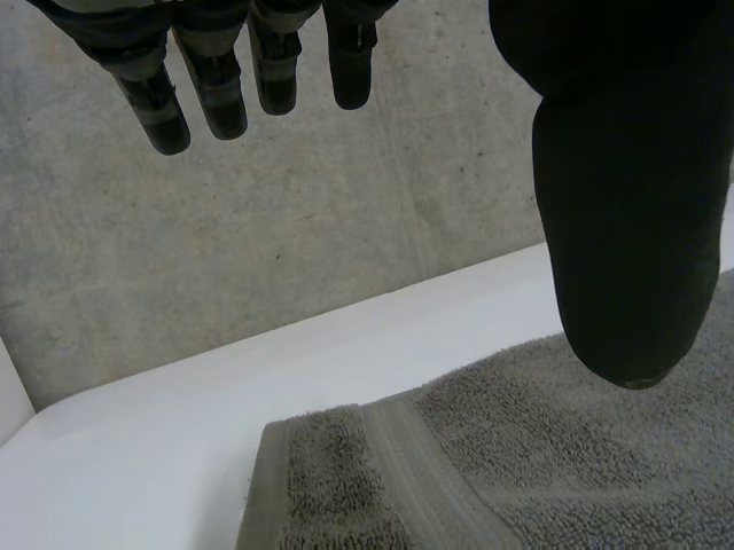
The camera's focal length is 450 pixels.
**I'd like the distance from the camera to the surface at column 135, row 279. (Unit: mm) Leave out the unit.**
597

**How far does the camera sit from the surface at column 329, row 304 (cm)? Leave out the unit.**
67.4

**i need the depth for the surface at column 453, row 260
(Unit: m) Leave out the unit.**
0.718

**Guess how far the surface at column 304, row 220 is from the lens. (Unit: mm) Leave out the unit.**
647

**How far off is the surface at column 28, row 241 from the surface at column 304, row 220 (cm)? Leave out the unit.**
34.8

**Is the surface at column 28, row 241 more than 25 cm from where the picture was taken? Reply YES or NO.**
YES.

